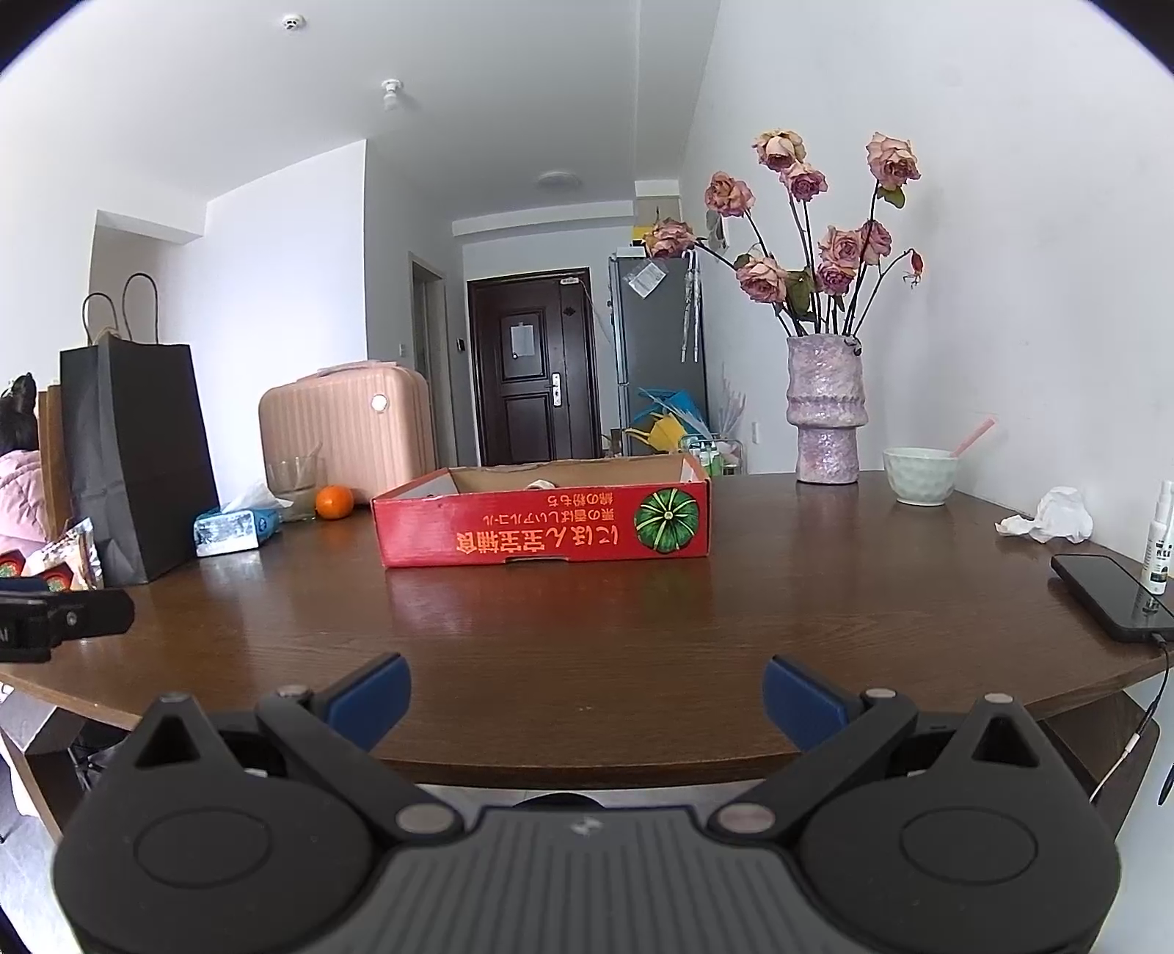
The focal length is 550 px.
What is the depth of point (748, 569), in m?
0.45
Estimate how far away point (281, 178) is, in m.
2.55
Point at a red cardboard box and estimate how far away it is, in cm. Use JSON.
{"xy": [617, 508], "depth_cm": 48.4}
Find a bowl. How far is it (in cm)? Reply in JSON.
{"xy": [919, 475], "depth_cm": 60.7}
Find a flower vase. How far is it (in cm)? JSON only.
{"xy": [825, 392], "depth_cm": 76.7}
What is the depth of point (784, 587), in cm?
40.4
